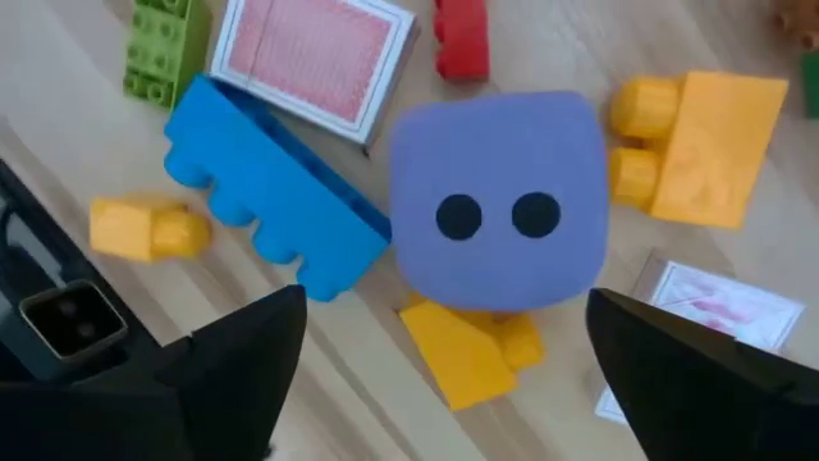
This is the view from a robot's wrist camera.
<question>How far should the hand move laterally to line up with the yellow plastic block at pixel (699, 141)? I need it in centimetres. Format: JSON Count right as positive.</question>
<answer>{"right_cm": 11.2}</answer>
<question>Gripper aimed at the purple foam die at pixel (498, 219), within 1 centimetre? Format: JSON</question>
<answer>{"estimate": false}</answer>
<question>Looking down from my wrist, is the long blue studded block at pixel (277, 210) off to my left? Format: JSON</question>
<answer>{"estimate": true}</answer>
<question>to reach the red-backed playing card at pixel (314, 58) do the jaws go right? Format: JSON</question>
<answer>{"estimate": false}</answer>
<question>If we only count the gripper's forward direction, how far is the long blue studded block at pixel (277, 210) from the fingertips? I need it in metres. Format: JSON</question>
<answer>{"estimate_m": 0.111}</answer>
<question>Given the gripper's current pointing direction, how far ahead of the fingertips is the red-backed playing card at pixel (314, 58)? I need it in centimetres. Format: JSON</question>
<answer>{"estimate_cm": 12.9}</answer>
